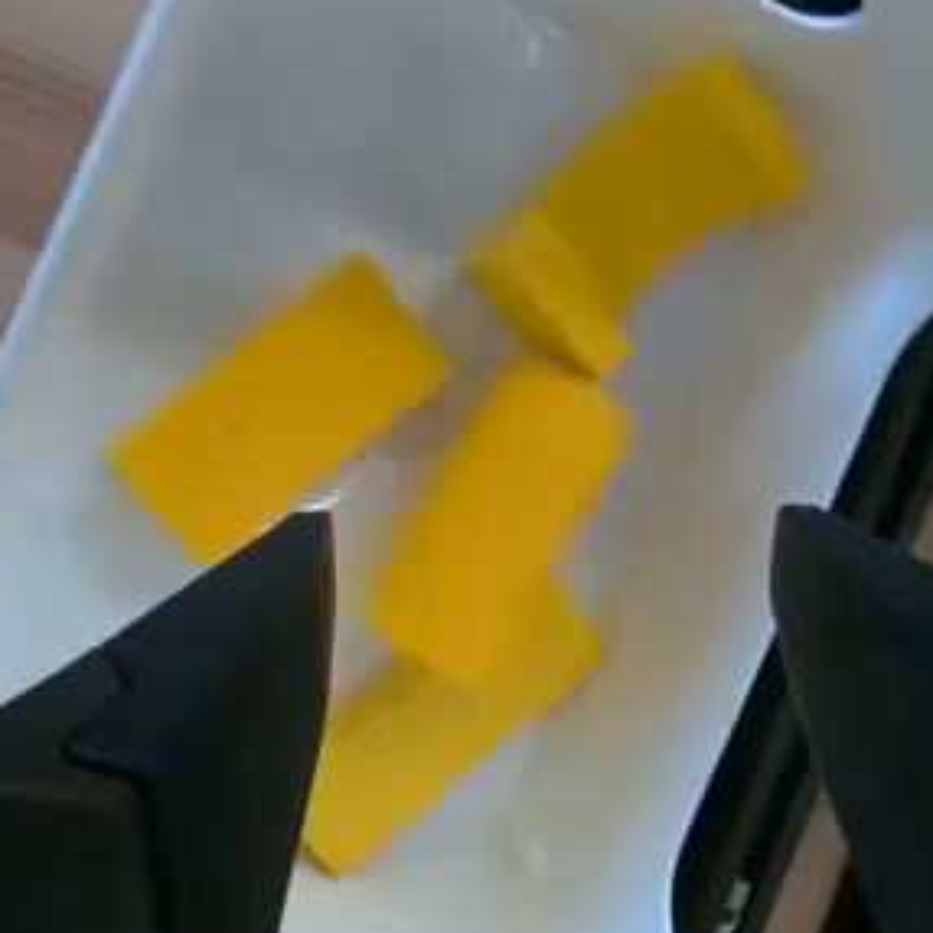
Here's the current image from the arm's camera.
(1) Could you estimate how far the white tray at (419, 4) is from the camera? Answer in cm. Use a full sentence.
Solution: Along the camera's viewing axis, the white tray at (419, 4) is 21.2 centimeters out.
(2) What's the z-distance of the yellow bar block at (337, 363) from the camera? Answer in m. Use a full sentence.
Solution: The distance from the camera to the yellow bar block at (337, 363) is 0.205 meters.
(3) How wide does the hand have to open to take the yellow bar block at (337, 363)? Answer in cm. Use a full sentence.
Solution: The yellow bar block at (337, 363) measures 3.0 centimeters across.
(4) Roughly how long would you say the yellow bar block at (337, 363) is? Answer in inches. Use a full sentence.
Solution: A ruler laid along the yellow bar block at (337, 363) would read about 2.4 inches.
